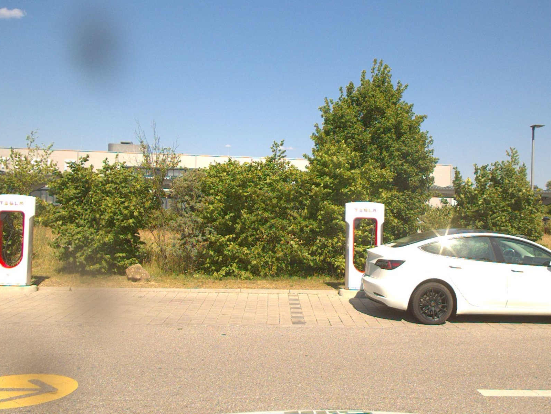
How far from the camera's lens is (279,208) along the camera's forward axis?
1375 cm

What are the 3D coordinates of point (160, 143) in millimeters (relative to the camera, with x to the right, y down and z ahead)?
(-2789, -1485, 13683)

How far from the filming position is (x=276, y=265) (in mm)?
13261

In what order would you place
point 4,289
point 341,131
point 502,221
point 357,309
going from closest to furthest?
1. point 357,309
2. point 4,289
3. point 502,221
4. point 341,131

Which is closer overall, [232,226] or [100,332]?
[100,332]

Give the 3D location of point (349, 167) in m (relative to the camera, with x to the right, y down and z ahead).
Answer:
(2.11, -1.07, 15.79)

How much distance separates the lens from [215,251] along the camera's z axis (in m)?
13.6

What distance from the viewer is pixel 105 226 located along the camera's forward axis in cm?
1340

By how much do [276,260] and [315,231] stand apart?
1.31 metres

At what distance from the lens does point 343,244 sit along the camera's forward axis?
520 inches

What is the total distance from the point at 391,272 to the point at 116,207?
7355 millimetres

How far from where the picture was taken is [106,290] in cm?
1128

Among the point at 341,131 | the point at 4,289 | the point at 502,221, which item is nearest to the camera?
the point at 4,289

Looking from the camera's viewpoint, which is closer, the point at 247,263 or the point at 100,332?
the point at 100,332

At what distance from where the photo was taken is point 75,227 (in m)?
13.6

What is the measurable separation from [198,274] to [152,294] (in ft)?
8.78

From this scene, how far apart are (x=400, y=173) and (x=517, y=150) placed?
22.5 meters

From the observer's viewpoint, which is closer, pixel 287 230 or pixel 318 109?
pixel 287 230

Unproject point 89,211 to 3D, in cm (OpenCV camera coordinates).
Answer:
(-457, 10, 1387)

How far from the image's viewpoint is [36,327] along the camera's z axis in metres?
8.10

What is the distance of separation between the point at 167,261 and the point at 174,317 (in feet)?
16.9

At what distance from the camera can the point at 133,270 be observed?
12.2m

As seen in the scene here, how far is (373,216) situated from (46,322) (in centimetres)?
620
